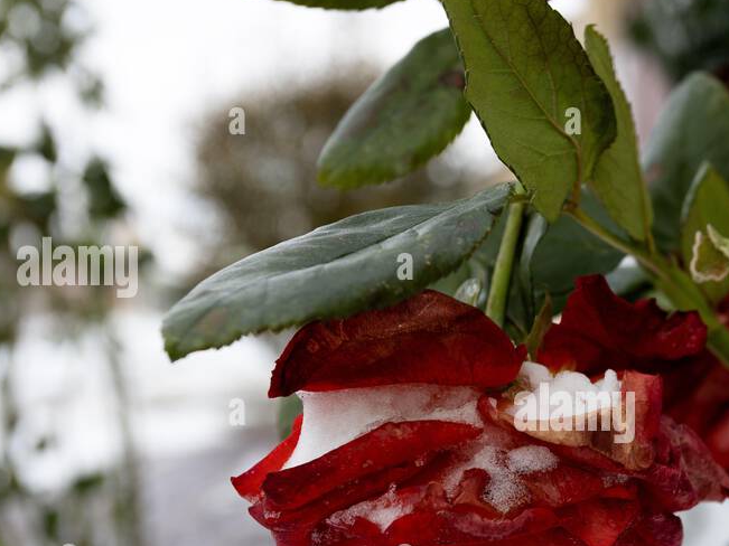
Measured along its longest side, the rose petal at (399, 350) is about 1.5 in.
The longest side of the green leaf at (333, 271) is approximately 2.2 in.
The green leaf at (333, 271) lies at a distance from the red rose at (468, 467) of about 1.6 in.
